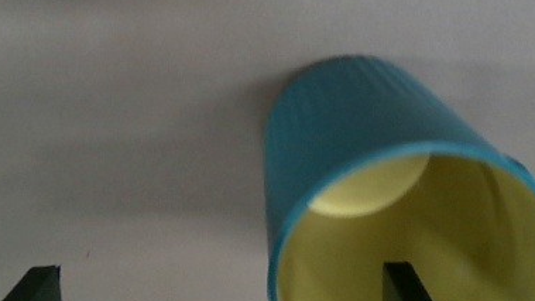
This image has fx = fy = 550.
Q1. If you want to line up with the cup near <379, 177>, is it a left or a right move?
A1. right

Q2. Given the gripper's current pointing direction, how far ahead of the fingertips is the cup near <379, 177>?
A2. 6.9 cm

Q3. What vertical jog, in the end effector's frame, puts the fingertips in line with the cup near <379, 177>?
A3. up by 0.8 cm

